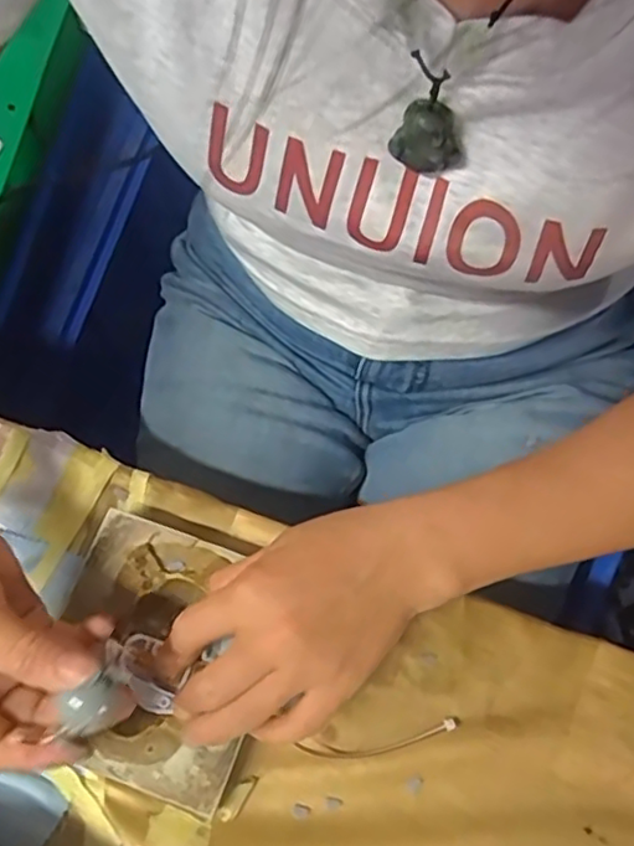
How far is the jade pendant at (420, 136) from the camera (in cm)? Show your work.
Edge pixels: (425, 98), (425, 175)
Real span ≈ 2.8 cm
Apparent span = 175 - 98 = 77 px
Focal length ≈ 730 px
Distance from the camera = focal length * real span / apparent span = 730 * 2.8 / 77 = 26.5 cm
